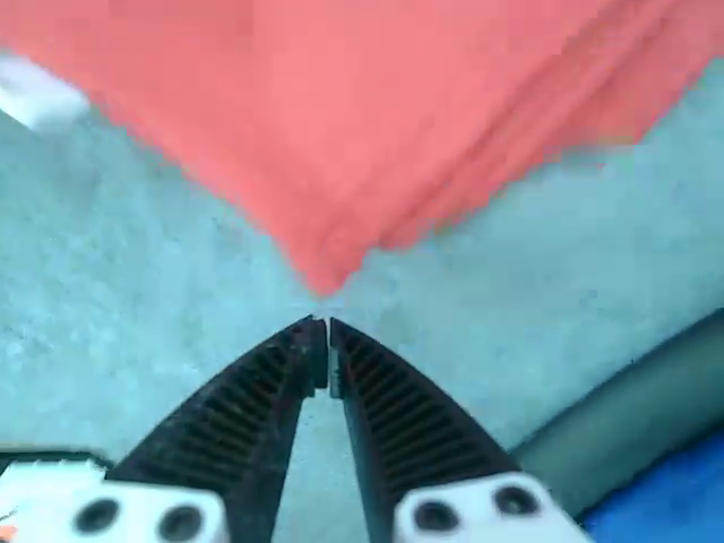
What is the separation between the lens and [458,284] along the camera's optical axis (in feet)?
0.553

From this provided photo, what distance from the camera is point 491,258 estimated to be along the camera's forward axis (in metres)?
0.162

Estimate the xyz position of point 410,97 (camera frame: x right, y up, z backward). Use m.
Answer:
(0.015, 0.045, -0.138)

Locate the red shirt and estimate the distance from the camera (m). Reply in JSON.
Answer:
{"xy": [339, 126], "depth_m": 0.145}

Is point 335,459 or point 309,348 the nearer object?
point 309,348

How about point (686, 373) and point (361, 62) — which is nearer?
point (361, 62)

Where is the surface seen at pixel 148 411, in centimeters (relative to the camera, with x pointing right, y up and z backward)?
(-8.9, -6.3, -22.4)

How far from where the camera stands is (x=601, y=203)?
5.82 inches

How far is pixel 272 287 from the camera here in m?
0.179

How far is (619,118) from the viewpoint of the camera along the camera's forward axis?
13.4 centimetres

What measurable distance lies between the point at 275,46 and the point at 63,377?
0.552 feet

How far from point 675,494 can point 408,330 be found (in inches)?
4.09

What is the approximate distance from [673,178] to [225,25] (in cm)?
12.6

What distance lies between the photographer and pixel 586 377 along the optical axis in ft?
0.602

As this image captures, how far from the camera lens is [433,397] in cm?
10.3

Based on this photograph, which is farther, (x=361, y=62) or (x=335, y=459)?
(x=335, y=459)

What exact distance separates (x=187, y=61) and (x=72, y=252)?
0.085 m

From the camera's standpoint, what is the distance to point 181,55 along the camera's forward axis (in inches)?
5.46
